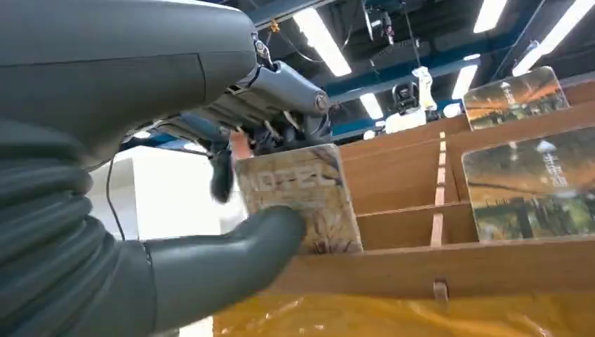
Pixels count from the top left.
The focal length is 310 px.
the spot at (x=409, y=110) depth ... 198.7 cm
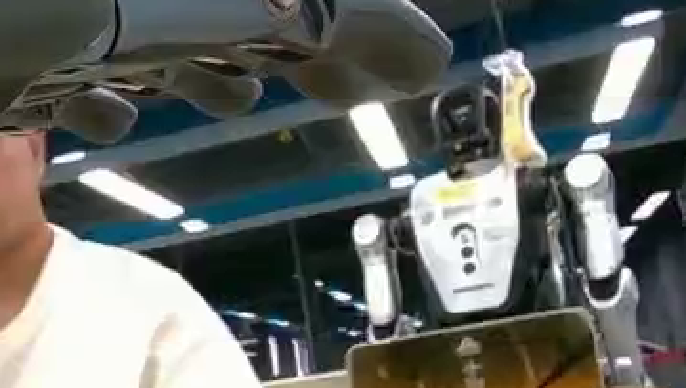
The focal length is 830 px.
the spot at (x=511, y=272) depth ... 198.0 cm
